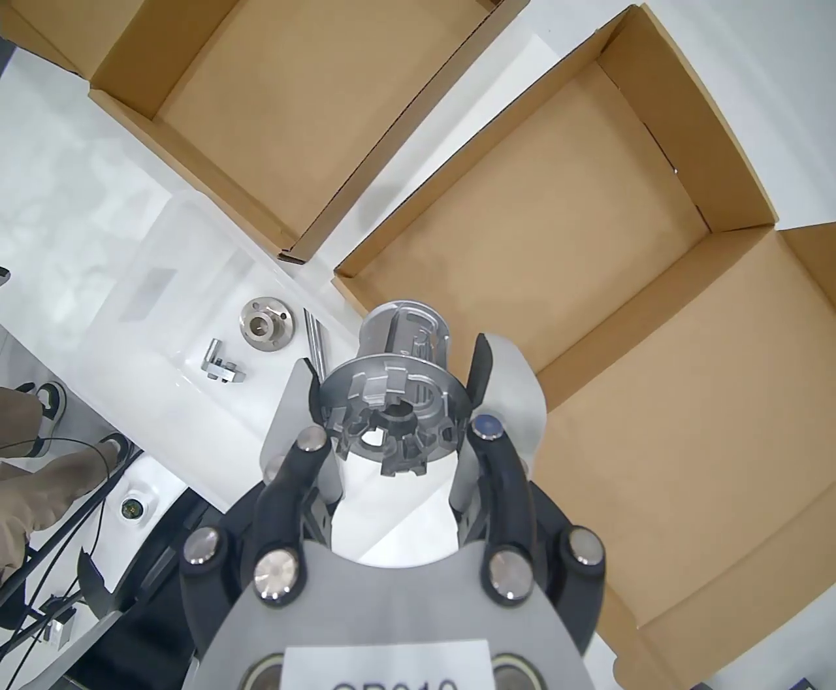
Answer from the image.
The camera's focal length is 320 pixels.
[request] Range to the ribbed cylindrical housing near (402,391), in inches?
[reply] I'd estimate 4.1 in.
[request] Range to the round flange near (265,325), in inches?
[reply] I'd estimate 12.8 in.
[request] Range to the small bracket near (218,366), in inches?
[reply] I'd estimate 12.7 in.
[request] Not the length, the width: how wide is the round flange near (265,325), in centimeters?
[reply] 5.4 cm, roughly.
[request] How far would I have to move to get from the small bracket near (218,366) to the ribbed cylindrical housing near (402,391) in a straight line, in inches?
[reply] About 11.6 in, straight-line.
